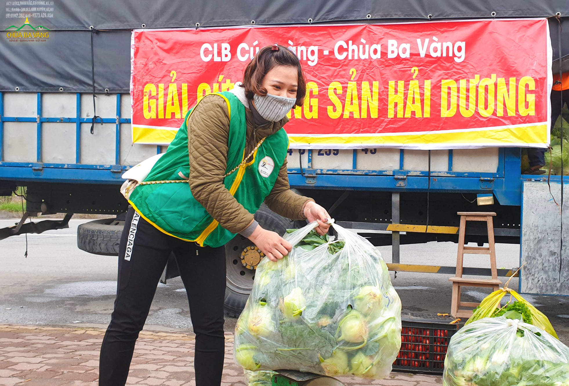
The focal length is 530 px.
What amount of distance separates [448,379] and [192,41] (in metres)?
3.83

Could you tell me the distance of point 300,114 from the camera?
4844 millimetres

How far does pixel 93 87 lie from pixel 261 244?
3.81 metres

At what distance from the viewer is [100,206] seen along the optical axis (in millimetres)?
5809

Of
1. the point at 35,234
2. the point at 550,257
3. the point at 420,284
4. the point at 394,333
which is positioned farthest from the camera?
the point at 35,234

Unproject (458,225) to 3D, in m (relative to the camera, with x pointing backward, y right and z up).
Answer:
(-5.24, 1.72, -0.32)

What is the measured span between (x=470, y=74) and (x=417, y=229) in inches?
57.2

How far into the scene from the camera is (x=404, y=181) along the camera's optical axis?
4.76m

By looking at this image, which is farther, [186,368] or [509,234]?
[509,234]

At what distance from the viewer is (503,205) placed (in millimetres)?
4973

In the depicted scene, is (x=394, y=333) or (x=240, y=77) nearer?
(x=394, y=333)

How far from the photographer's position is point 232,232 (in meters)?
2.16

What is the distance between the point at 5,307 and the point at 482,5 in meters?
5.53

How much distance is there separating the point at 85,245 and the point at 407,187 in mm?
3192

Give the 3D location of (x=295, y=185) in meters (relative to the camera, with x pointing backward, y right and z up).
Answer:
(-4.98, 0.10, 0.07)

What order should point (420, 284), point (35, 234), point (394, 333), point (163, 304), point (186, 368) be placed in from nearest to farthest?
1. point (394, 333)
2. point (186, 368)
3. point (163, 304)
4. point (420, 284)
5. point (35, 234)

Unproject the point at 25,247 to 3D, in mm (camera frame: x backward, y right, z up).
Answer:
(-9875, -4845, -1029)

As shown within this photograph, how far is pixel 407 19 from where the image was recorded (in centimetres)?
467

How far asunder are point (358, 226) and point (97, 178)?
8.57ft

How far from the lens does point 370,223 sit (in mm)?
5008

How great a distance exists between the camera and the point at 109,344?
217 cm

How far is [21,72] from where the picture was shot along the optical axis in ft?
17.4
